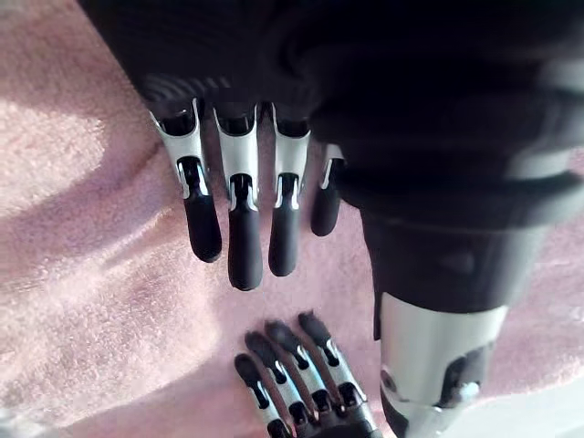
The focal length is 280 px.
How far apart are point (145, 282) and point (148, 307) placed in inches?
0.61

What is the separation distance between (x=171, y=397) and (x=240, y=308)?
3.58 inches

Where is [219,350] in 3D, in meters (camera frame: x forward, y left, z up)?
(0.191, 0.055, -0.085)

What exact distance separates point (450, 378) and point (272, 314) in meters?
0.122

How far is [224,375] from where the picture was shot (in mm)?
204

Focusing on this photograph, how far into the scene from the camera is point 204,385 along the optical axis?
204mm

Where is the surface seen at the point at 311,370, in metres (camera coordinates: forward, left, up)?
(0.196, -0.009, -0.101)

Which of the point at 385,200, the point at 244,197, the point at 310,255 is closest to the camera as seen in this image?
the point at 385,200

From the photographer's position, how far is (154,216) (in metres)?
0.149

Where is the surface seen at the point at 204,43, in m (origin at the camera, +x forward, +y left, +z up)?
(0.065, 0.022, 0.044)

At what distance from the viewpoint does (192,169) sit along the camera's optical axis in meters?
0.120

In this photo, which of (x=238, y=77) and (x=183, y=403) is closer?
(x=238, y=77)

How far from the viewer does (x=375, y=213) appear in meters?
0.064

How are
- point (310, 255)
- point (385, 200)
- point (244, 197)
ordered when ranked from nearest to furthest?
point (385, 200)
point (244, 197)
point (310, 255)

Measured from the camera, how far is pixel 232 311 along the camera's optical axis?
0.179 metres

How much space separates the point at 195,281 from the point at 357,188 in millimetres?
130

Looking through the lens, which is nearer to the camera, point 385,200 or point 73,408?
point 385,200

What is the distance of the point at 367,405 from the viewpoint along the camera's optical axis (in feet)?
0.641

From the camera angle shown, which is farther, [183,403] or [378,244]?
[183,403]

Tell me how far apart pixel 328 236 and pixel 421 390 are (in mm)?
91

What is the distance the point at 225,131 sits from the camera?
0.370 feet

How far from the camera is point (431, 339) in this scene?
2.92 inches
